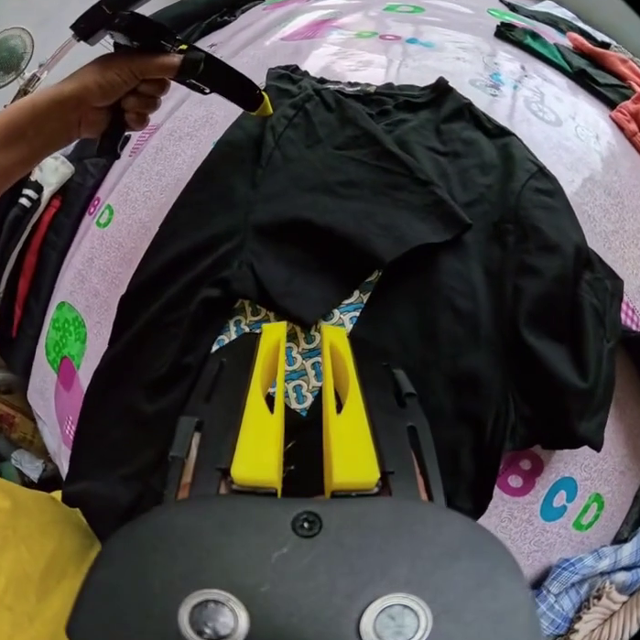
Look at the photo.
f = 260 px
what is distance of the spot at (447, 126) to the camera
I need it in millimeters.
around 196 millimeters
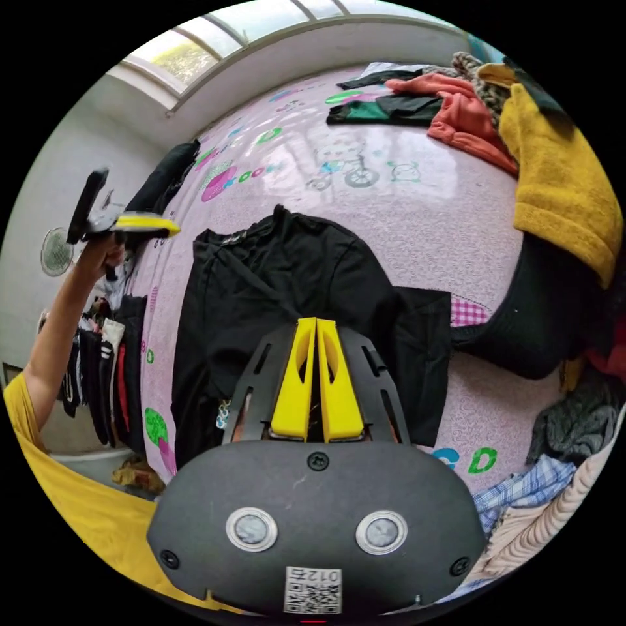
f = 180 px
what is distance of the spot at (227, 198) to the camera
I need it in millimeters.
around 367 millimeters
